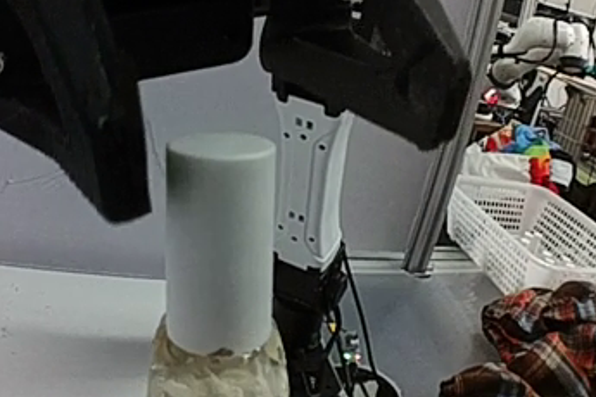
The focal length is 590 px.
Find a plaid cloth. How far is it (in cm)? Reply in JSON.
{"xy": [570, 380], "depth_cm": 54.6}
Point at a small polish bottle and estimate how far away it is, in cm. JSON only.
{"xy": [218, 396], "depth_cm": 7.7}
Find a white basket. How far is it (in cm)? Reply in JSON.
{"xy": [489, 220], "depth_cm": 85.6}
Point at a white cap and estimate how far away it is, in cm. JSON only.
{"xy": [221, 176], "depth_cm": 7.5}
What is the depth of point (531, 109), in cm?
264.3
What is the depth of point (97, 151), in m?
0.073
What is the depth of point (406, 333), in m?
0.715
